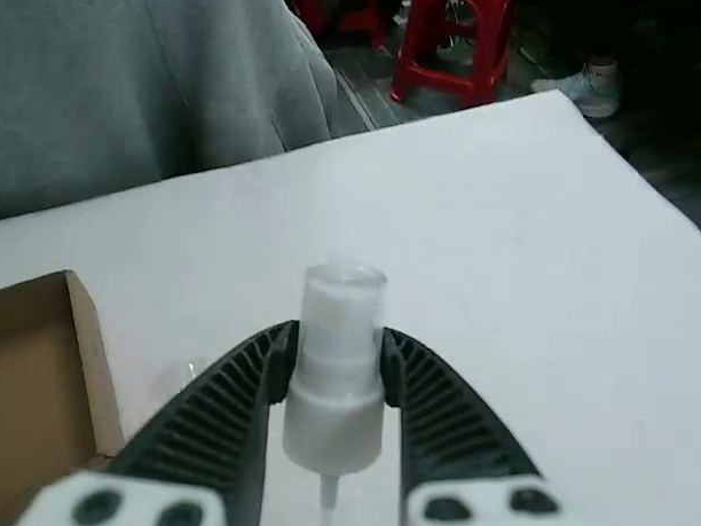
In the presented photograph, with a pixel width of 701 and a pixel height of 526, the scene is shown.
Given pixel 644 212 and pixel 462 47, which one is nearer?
pixel 644 212

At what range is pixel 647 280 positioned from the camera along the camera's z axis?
43.3 centimetres

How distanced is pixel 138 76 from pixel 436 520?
48.7 centimetres

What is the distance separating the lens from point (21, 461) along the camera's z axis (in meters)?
0.36

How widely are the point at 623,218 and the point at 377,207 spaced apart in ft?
0.73

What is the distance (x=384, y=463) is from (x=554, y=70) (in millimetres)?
1664

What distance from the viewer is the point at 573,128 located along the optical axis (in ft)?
1.76

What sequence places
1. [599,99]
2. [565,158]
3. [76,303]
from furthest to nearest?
[599,99], [565,158], [76,303]

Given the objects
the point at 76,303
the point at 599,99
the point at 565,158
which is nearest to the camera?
the point at 76,303

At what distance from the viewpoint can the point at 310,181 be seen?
1.659ft

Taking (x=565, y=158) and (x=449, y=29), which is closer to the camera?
(x=565, y=158)

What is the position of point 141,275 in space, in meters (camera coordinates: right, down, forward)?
(-0.179, 0.011, 0.446)

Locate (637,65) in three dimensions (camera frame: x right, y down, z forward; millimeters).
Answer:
(896, -616, 1613)

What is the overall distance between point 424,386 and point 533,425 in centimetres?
29.5

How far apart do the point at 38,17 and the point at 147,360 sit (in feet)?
0.91

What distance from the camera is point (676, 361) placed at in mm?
391

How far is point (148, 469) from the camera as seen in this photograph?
83 mm

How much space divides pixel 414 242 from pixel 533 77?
1.44 metres

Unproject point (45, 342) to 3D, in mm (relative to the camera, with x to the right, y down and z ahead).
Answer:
(-247, 64, 422)

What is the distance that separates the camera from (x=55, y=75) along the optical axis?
0.43 metres

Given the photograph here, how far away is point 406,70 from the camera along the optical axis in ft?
4.99

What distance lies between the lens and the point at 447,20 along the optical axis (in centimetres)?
159.4

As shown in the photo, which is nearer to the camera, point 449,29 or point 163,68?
point 163,68
